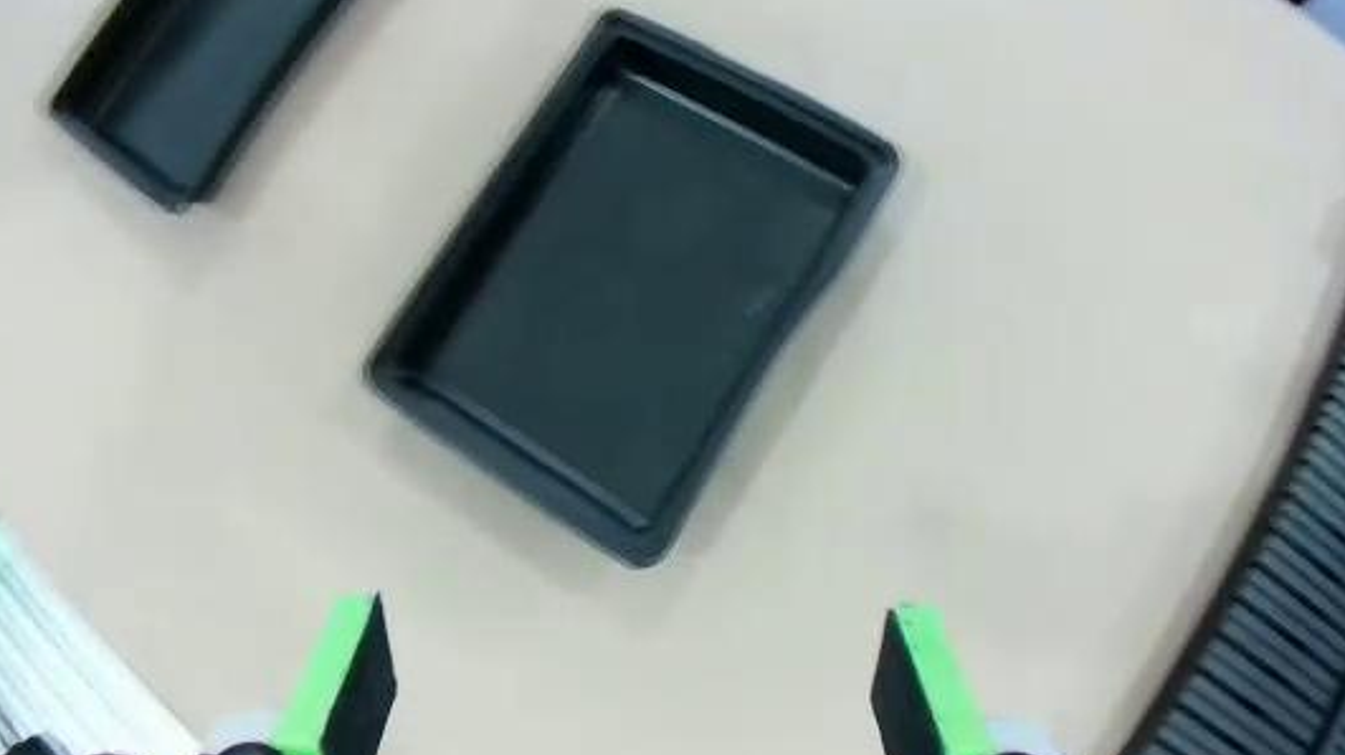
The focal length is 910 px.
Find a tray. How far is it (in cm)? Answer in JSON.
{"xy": [588, 338], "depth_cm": 36.9}
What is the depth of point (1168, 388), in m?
0.329
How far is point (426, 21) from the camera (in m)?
0.412
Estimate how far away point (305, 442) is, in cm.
38.4
